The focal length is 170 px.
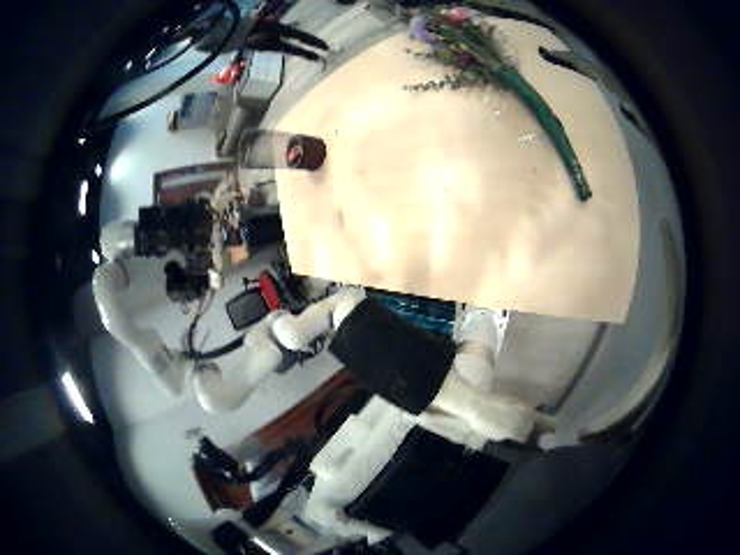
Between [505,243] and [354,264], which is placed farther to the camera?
[354,264]

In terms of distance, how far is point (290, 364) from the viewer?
1.377 meters

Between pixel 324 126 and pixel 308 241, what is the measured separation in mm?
439

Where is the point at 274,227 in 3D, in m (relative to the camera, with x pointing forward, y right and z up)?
(2.275, -1.306, 0.650)

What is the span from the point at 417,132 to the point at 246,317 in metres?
2.344

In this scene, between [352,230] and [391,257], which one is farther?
[352,230]

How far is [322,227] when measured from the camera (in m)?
0.608

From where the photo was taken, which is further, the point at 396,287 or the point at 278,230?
the point at 278,230

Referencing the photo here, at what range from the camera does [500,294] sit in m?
0.308

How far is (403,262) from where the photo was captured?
44.2 centimetres

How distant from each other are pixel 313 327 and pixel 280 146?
0.528 meters

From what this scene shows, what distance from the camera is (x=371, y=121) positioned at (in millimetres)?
367

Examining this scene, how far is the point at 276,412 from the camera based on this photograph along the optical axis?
117.3 centimetres

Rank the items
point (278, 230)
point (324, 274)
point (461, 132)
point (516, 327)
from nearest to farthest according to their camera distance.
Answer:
point (461, 132)
point (324, 274)
point (516, 327)
point (278, 230)

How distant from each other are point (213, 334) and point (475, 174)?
2586 mm

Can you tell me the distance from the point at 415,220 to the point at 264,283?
204.0cm

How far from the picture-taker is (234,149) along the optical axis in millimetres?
2548

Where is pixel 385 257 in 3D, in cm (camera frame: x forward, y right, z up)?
(47.6, 5.4, 4.2)

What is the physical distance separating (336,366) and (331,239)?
5.541 ft

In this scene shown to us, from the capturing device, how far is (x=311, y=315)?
51.0 cm

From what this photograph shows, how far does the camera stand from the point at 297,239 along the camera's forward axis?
744mm

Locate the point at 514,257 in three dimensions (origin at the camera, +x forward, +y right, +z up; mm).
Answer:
(273, 292, 30)

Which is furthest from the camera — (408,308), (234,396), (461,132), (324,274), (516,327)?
(516,327)
